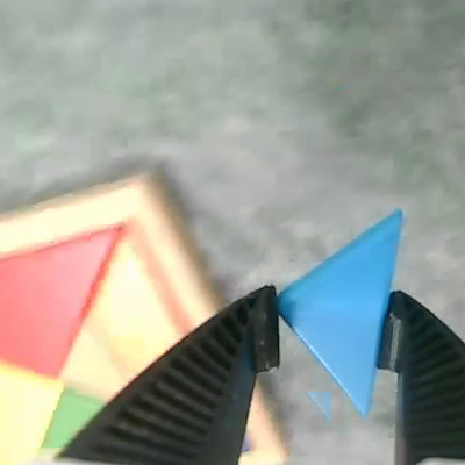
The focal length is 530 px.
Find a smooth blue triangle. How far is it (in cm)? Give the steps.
Position in the image: (344, 294)
Edge pixels: (278, 294), (384, 313)
Span in the image = sqrt((384 - 278)^2 + (313 - 294)^2) = 108 px
Real span: about 2.5 cm
Distance from the camera = focal length * real span / span in the image = 530 * 2.5 / 108 = 12.3 cm
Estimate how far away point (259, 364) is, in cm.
11.2
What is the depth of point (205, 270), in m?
0.167
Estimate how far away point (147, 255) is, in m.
0.156
